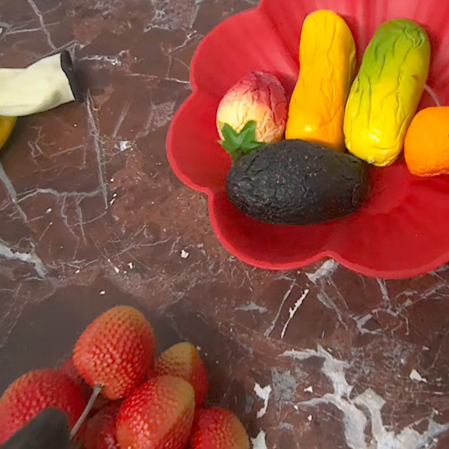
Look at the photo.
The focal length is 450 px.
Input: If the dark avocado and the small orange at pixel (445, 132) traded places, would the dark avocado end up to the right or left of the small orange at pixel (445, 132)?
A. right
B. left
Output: A.
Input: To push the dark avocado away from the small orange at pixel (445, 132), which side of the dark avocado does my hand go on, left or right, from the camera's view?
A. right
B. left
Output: A.
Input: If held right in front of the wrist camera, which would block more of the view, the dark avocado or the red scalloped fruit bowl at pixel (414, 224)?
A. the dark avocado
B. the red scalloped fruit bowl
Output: B.
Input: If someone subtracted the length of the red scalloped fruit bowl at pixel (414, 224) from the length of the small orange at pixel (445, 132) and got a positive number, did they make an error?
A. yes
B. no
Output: A.
